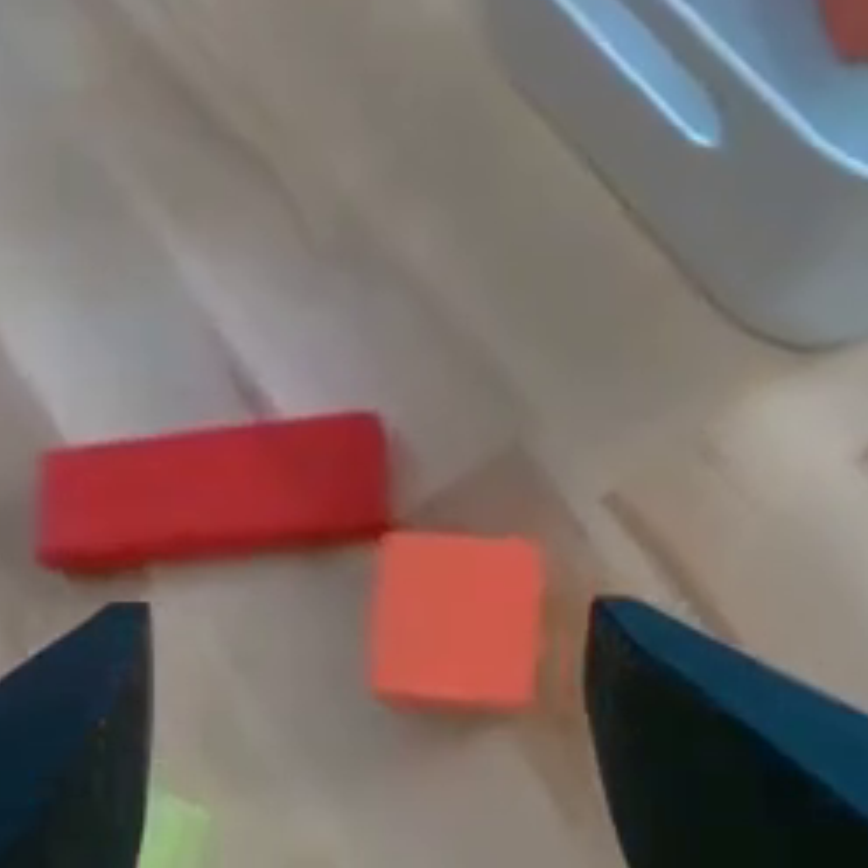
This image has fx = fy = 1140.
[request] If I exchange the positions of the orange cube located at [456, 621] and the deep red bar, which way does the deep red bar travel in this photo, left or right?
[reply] right
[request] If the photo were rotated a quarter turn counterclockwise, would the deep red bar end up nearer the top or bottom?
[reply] bottom
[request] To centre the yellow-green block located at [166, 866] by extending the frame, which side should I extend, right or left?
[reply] left
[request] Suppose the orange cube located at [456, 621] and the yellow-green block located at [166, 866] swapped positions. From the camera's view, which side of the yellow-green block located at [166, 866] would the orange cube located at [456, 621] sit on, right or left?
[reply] left
